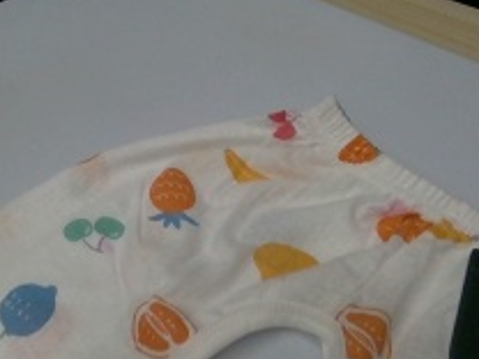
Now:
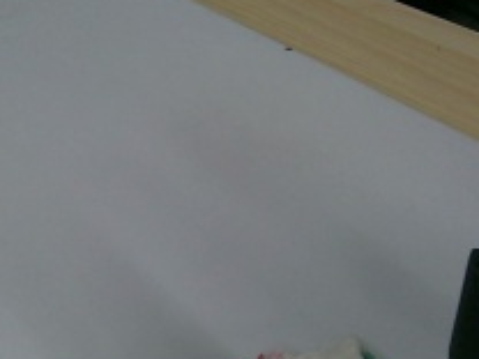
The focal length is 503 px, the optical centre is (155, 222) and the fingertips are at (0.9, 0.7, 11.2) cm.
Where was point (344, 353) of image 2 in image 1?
[326, 101]
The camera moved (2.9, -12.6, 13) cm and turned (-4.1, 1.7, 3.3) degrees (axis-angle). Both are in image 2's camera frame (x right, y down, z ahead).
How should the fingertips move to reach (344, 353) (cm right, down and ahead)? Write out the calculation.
Same point in image 1: (326, 101)
Lens distortion: small
Corrected for the turn = (326, 101) rotated by (4.1, -1.7, -3.3) degrees = (305, 54)
Shift in y = 54 - 353 = -299 px
Pixels from centre = 54 - 222 = -168 px
Depth = (focal length * move down - pixels from centre * move ahead) / shift = (503 * (-12.6) - (-168) * 13) / (-299) = (-6337.8 - (-2184)) / (-299) = -4153.8 / (-299) = 13.9 cm
Right of the camera = (x - centre x) * depth / focal length = (344 - 155) * 13.9 / 503 = 5.2 cm
Down from the camera = (y - centre y) * depth / focal length = (353 - 222) * 13.9 / 503 = 3.6 cm
Offset = (right, down, depth) - fingertips = (5.2, 3.6, 13.9) - (0.9, 0.7, 11.2) = (4.3, 2.9, 2.7) cm
Would the fingertips close on that exact spot? no
